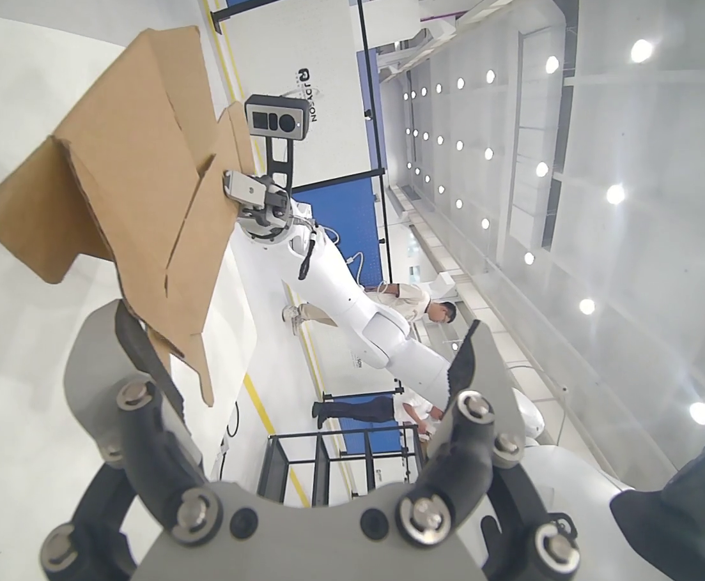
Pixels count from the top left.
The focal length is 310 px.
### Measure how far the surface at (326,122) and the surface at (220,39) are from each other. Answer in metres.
1.052 metres

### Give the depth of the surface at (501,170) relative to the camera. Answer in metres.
4.914 metres

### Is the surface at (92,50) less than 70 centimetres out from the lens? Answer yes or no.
Yes

